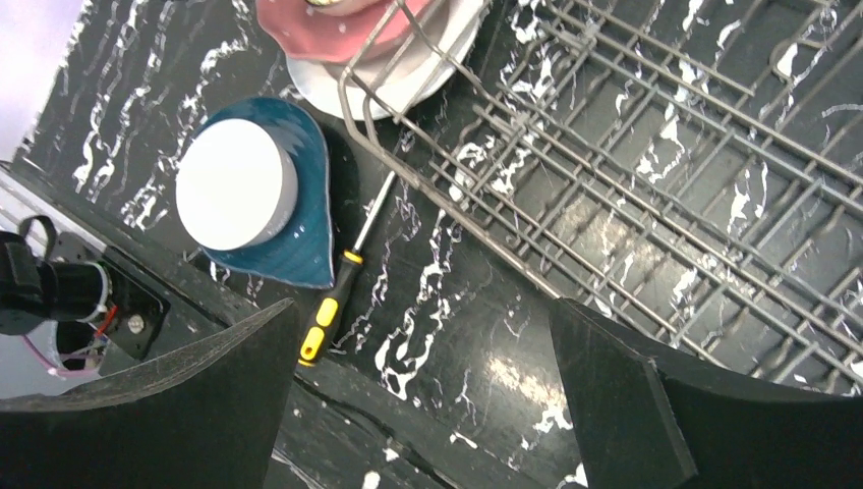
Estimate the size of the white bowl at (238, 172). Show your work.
Real size ≈ 10.9 cm
Edge pixels: (237, 119), (237, 248)
Apparent size = 248 - 119 = 129 px
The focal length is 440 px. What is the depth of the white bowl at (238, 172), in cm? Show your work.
Depth = focal length · real size / apparent size = 440 · 10.9 / 129 = 37.2 cm
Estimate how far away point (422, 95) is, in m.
0.343
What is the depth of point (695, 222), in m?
0.299
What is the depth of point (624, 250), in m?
0.316
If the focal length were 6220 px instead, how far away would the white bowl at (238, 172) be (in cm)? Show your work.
Depth = focal length · real size / apparent size = 6220 · 10.9 / 129 = 525.6 cm
